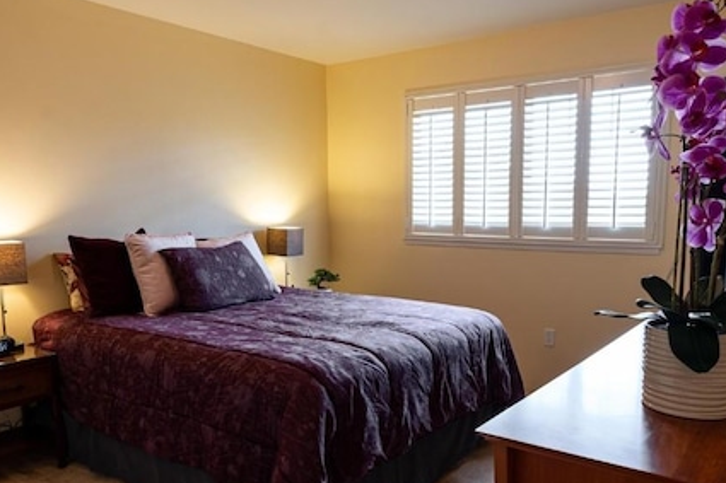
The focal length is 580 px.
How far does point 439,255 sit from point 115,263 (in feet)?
7.47

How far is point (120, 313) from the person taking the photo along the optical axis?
3.11 meters

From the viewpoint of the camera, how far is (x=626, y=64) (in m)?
3.51

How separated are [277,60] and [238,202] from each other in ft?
3.78

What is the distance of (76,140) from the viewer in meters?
3.45

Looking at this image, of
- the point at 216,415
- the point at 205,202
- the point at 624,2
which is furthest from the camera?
the point at 205,202

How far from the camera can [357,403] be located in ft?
6.88

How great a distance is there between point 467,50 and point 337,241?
187 cm

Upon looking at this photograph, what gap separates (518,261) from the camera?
13.1 ft

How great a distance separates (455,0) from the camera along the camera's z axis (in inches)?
134

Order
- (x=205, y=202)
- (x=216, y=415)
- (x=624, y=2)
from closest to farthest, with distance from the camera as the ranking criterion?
(x=216, y=415) < (x=624, y=2) < (x=205, y=202)

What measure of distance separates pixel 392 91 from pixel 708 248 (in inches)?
147

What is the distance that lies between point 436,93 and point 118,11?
7.01 feet

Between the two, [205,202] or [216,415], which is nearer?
[216,415]

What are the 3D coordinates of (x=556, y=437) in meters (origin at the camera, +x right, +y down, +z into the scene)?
(0.37, 0.37, 1.06)

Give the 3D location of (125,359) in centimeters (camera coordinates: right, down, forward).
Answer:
(-105, 53, 259)

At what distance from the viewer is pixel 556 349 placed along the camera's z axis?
12.5 ft

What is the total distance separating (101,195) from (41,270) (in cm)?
56

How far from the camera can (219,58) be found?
13.7 feet

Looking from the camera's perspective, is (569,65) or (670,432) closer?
(670,432)

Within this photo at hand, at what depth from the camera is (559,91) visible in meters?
3.77

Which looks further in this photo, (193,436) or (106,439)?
(106,439)

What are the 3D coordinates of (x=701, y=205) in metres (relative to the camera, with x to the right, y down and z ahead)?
(0.67, -0.07, 1.12)
